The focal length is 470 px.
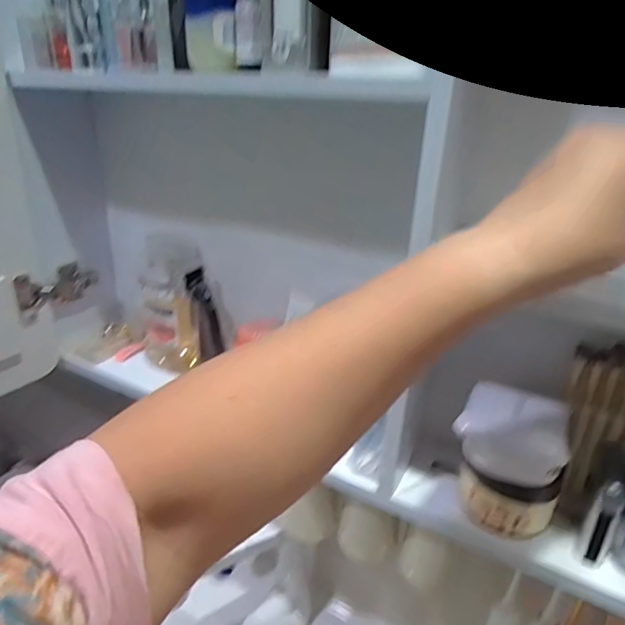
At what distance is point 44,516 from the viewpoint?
17.4 cm

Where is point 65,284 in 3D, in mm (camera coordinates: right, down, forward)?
(-315, -36, 589)

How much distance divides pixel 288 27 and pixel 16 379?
1.683ft

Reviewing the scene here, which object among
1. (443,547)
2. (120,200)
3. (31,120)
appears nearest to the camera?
(443,547)

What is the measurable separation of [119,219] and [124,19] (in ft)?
0.824

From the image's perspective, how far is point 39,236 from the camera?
0.552 metres

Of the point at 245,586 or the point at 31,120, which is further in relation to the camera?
the point at 245,586

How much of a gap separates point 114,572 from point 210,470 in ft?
0.165

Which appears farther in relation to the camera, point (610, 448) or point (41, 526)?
point (610, 448)

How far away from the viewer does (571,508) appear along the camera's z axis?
1.348ft

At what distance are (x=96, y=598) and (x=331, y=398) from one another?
0.114 m

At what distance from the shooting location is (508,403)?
1.232 ft

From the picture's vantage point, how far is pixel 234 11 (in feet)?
1.186

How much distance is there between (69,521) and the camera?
17.6 centimetres

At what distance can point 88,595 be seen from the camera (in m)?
0.165

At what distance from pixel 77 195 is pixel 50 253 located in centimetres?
8.1

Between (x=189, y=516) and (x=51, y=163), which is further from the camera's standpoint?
(x=51, y=163)

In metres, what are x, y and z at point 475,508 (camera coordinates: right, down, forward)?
(0.137, 0.164, 0.395)

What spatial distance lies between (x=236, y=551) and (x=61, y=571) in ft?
1.309

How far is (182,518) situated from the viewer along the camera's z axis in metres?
0.204

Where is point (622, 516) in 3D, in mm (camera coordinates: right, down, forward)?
(237, 156, 363)

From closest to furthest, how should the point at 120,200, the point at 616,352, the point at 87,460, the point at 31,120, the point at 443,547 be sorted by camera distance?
the point at 87,460
the point at 616,352
the point at 443,547
the point at 31,120
the point at 120,200

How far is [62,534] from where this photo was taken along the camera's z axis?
17.1 cm
